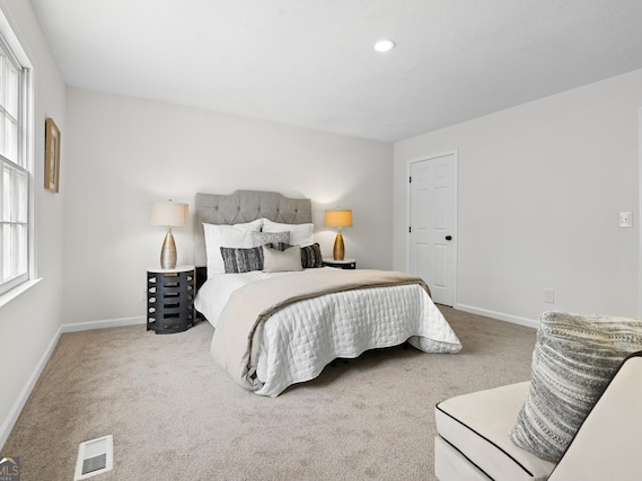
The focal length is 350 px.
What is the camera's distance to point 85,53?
8.74 ft

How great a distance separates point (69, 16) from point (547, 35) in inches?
127

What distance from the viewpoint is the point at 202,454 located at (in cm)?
155

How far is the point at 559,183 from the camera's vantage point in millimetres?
3550

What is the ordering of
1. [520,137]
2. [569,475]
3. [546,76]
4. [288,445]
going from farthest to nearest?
[520,137] → [546,76] → [288,445] → [569,475]

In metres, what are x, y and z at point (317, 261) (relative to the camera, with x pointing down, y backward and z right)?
(0.25, -4.00, -0.04)

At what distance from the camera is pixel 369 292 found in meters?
2.66

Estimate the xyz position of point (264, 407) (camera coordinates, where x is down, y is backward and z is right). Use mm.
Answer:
(960, -1975, -326)

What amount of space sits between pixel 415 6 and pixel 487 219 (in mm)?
2754

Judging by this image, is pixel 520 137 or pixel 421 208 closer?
pixel 520 137

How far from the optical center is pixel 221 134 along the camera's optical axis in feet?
13.2

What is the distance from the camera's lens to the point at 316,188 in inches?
187

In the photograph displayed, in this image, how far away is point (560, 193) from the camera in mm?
3544

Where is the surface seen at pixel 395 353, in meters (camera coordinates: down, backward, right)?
(0.93, -2.87, 0.61)

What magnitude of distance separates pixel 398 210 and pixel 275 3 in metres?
3.77

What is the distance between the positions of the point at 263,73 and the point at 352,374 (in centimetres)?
259

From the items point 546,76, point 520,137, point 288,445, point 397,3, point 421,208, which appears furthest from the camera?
point 421,208

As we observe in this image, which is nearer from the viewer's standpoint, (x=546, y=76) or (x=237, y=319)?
(x=237, y=319)

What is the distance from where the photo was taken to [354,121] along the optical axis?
435 centimetres

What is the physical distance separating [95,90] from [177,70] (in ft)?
3.59

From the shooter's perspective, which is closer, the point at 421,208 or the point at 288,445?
the point at 288,445

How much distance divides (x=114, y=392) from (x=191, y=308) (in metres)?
1.39

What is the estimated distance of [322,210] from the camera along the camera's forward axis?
483cm
